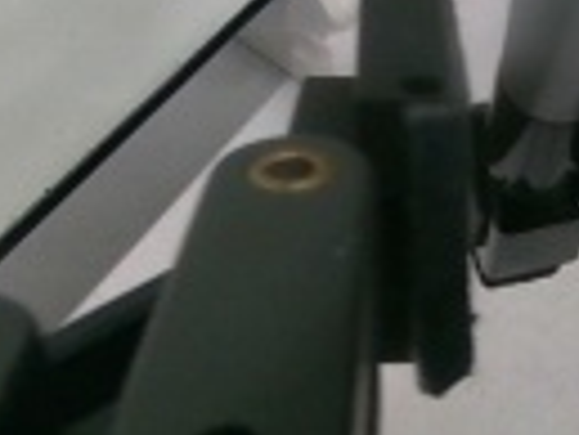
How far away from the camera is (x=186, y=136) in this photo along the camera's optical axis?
0.714 feet

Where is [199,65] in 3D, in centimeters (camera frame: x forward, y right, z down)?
(19.1, -1.6, -2.9)

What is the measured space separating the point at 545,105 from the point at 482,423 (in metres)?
0.121

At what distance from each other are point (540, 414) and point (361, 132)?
13.4 centimetres

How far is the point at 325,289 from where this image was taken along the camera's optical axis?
0.066m

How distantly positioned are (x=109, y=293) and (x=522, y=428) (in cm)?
8.7

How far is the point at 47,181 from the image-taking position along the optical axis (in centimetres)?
16.9

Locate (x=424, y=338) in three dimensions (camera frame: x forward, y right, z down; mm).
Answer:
(92, 13, 11)

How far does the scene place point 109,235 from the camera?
7.96 inches

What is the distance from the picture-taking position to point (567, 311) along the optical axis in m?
0.217

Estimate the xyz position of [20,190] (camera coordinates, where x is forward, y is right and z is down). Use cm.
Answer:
(16.6, -4.2, -0.5)

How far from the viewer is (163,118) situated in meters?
0.219

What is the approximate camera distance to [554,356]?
0.211 metres

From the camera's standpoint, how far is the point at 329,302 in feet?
0.214

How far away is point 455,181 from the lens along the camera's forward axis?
8.5cm
